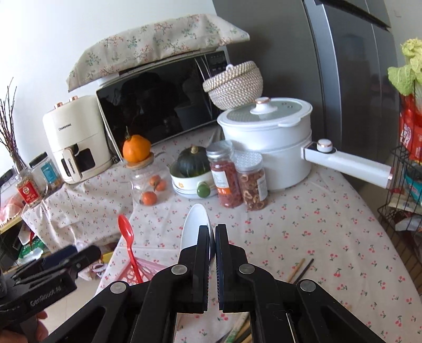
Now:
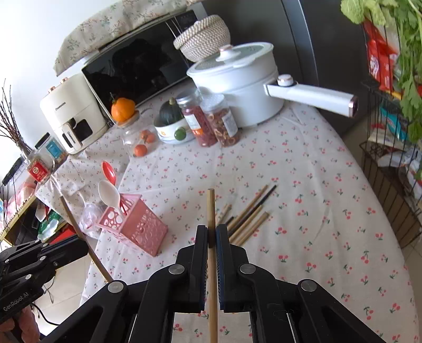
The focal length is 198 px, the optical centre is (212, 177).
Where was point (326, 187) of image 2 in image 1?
[362, 260]
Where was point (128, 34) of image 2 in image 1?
[154, 63]
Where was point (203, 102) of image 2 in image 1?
[238, 159]
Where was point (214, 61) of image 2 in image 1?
[247, 113]
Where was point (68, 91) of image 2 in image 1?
[76, 112]
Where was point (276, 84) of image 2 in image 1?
[315, 148]
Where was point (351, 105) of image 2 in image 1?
[390, 178]
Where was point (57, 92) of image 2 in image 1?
[63, 110]
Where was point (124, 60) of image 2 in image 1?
[144, 92]
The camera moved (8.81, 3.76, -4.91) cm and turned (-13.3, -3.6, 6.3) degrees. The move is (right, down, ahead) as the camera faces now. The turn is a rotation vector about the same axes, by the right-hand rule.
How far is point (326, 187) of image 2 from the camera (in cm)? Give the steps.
Same point in image 1: (362, 260)
Lens distortion: too large to triangulate
Depth ≈ 30.0 cm
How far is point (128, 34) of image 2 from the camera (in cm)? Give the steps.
Same point in image 1: (154, 63)
Lens distortion: too large to triangulate
Depth ≈ 49.6 cm
